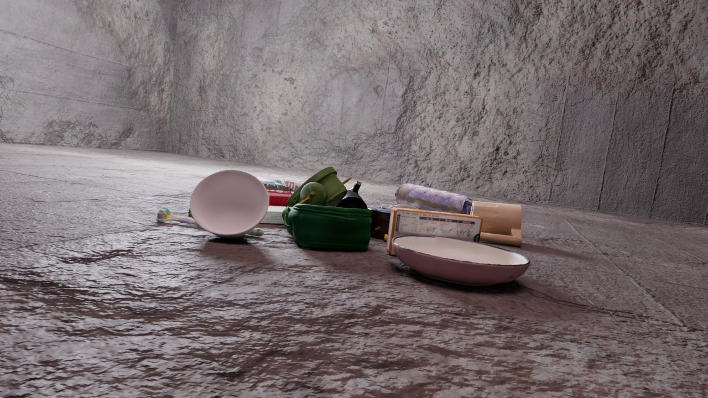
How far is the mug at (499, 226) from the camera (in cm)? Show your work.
Endpoints: (470, 214), (522, 214)
Physical size ≈ 11.4 cm
Size in pixels = 522 - 470 = 52 px
Focal length ≈ 510 px
Depth = focal length · physical size / size in pixels = 510 · 11.4 / 52 = 111.8 cm
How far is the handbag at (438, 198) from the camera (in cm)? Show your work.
Endpoints: (395, 192), (471, 208)
Physical size ≈ 20.9 cm
Size in pixels = √((471 - 395)² + (208 - 192)²) = 78 px
Depth = focal length · physical size / size in pixels = 510 · 20.9 / 78 = 136.7 cm
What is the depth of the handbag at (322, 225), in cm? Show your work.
Endpoints: (285, 223), (371, 229)
Physical size ≈ 14.1 cm
Size in pixels = √((371 - 285)² + (229 - 223)²) = 86 px
Depth = focal length · physical size / size in pixels = 510 · 14.1 / 86 = 83.6 cm
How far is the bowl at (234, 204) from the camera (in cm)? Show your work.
Endpoints: (189, 204), (268, 204)
Physical size ≈ 12.5 cm
Size in pixels = 268 - 189 = 79 px
Depth = focal length · physical size / size in pixels = 510 · 12.5 / 79 = 80.7 cm
